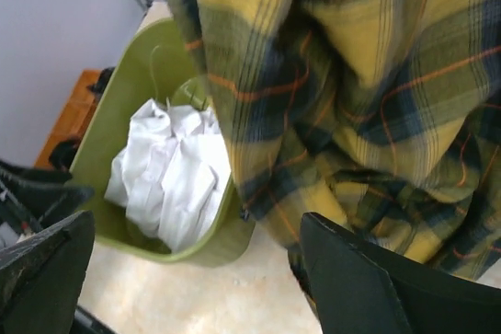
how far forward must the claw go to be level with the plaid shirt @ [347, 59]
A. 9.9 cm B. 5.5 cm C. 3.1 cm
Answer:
A
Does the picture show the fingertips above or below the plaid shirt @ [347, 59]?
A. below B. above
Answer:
A
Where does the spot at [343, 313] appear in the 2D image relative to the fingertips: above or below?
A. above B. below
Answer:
B
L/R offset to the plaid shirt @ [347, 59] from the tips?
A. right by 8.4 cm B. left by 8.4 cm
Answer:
A
